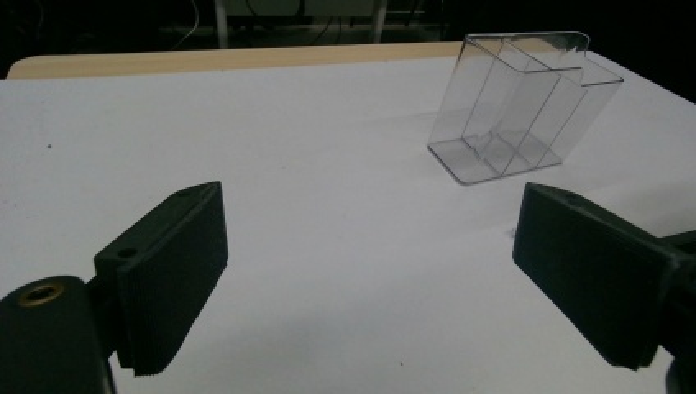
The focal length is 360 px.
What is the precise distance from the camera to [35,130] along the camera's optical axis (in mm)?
275

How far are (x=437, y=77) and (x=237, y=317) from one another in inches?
14.42

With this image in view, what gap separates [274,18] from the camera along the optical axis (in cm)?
193.2

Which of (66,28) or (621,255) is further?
(66,28)

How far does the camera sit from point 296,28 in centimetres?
203.5

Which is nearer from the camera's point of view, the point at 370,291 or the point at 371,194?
the point at 370,291

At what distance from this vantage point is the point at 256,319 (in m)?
0.19

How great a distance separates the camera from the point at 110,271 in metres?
0.06

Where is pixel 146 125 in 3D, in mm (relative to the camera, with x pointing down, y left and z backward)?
(-60, 169, -298)

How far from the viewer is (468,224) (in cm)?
26.8

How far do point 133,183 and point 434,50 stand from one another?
465 mm

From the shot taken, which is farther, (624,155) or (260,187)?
(624,155)

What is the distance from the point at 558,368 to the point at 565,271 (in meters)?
0.15

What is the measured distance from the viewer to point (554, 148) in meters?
0.31

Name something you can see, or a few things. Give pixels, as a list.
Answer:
- clear organiser (522, 105)

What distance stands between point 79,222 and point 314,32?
6.737 ft

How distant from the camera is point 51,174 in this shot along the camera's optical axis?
24.6 centimetres

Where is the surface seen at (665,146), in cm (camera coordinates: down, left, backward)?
(-5.6, -35.4, -39.5)
